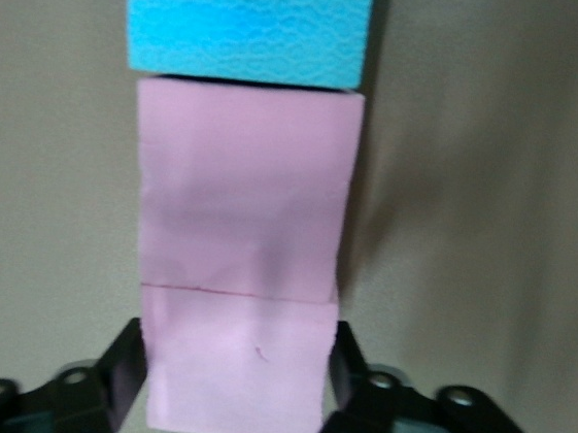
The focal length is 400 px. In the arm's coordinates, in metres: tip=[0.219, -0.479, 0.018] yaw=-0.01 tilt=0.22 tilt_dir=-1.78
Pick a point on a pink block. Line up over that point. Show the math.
Pink block: pixel (246, 165)
Spot straight below the gripper: (239, 349)
Offset right in the picture ≈ 0.008 m
Offset up in the picture ≈ 0.084 m
Picture right, in the arm's axes = (cos(yaw), sin(yaw)) = (cos(-0.01), sin(-0.01)) = (1.000, -0.010)
Picture up, in the arm's axes = (-sin(yaw), cos(yaw)) = (0.010, 1.000)
Move = offset right × picture right + offset up × picture up = 0.008 × (1.000, -0.010) + 0.084 × (0.010, 1.000) = (0.009, 0.084) m
Target = tip + move = (0.219, -0.479) + (0.009, 0.084) = (0.228, -0.395) m
Length of the move = √(0.009² + 0.084²) = 0.084 m
Lined up to begin with (within 0.02 m)? 0.084 ≥ 0.02, so no
